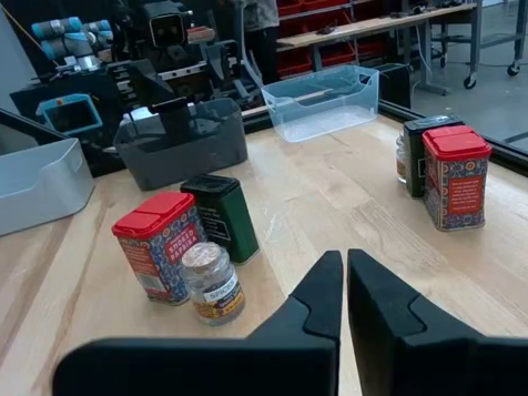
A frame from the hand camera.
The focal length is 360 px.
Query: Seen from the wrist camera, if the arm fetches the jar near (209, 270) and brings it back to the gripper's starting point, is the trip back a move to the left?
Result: No.
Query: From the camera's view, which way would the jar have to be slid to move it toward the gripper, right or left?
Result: Right.
